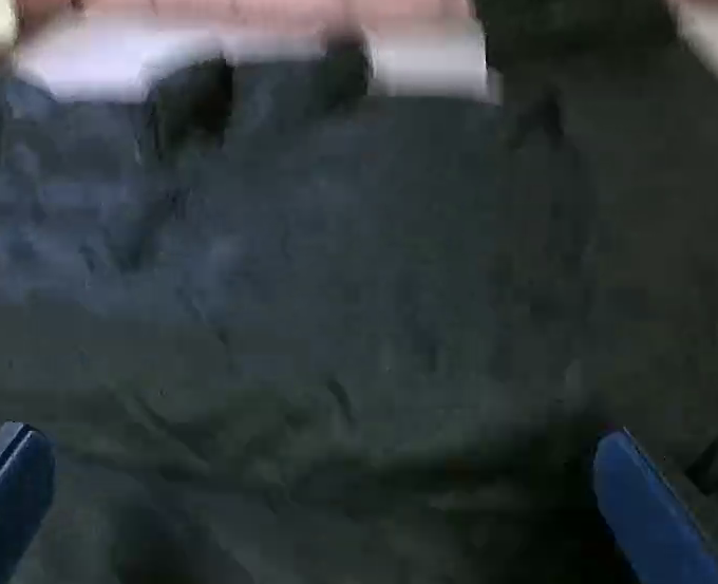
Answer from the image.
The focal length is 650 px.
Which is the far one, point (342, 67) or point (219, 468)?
point (342, 67)
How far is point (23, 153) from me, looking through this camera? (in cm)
41.2cm
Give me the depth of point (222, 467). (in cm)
21.3cm
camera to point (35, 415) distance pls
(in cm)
22.0cm
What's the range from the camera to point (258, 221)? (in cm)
32.0cm
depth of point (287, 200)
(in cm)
32.9cm
